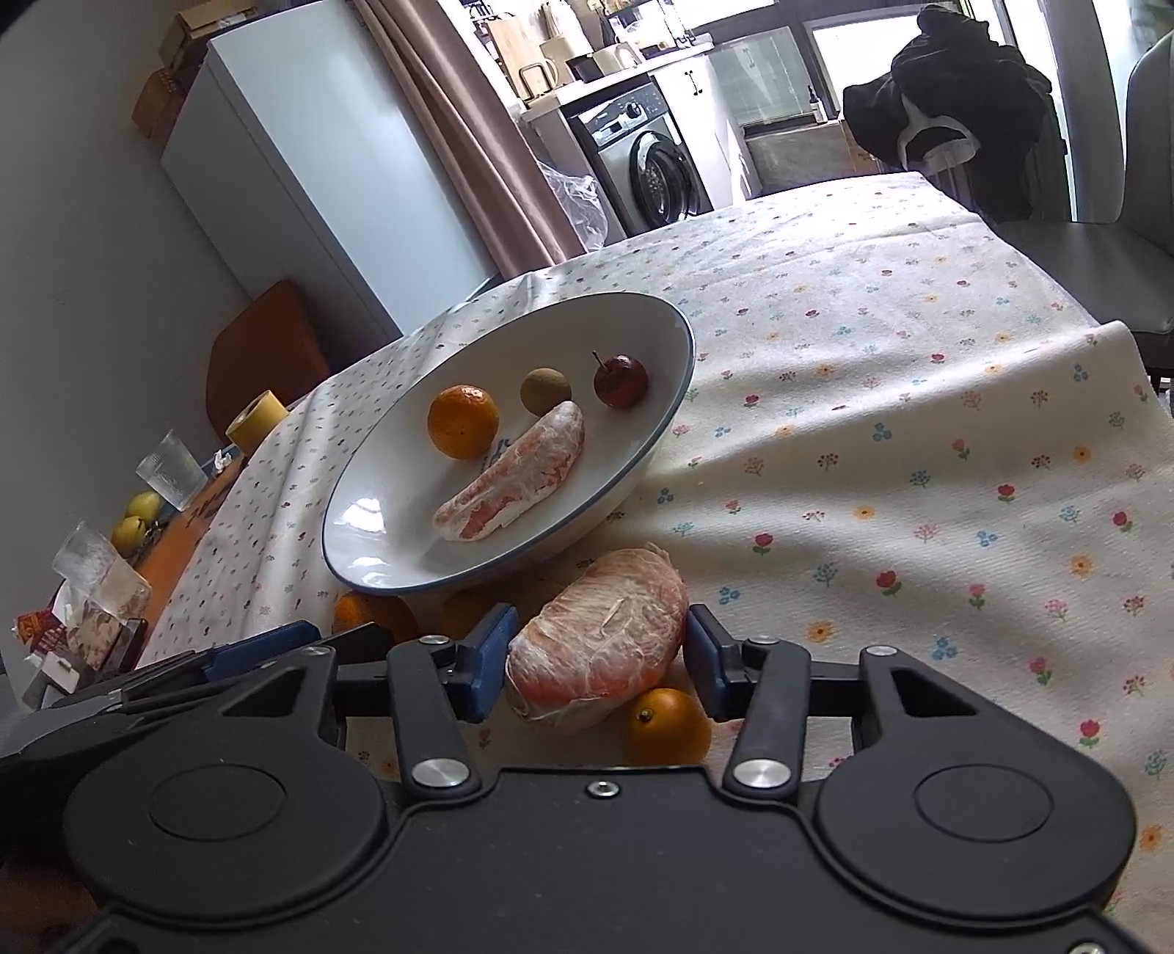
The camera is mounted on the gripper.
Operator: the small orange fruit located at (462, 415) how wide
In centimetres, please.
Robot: 3.9
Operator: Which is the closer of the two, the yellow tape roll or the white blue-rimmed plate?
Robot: white blue-rimmed plate
